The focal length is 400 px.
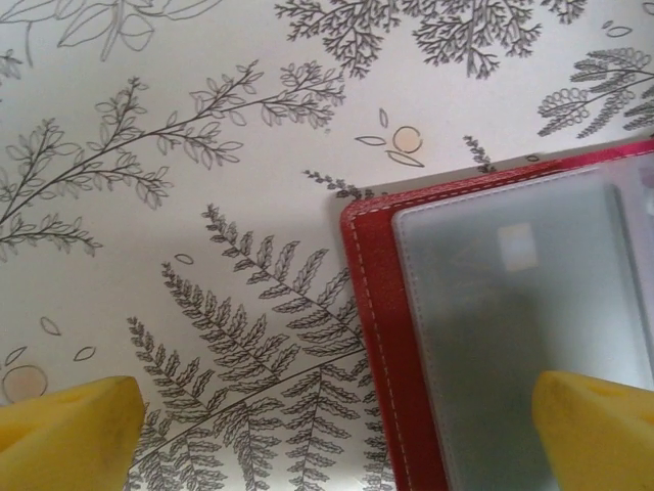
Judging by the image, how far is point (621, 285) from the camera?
0.340 feet

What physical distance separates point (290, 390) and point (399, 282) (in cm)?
4.2

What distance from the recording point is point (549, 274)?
101mm

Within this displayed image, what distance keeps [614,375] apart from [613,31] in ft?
0.30

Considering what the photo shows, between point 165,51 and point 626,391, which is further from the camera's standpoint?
point 165,51

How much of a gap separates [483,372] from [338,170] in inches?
2.53

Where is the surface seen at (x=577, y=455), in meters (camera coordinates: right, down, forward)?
(0.052, 0.044, 0.083)

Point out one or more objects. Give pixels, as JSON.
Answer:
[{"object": "clear sleeve", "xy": [521, 307]}]

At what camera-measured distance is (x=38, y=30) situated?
108 millimetres

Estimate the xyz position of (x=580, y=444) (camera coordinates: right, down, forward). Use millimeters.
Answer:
(52, 41, 82)

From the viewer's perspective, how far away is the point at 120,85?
0.353 feet

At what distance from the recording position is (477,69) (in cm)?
10.5

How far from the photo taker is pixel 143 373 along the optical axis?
110mm

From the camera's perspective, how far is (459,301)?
100mm

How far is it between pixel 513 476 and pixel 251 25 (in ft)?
0.45

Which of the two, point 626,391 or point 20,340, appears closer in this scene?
point 626,391

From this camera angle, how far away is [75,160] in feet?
0.36
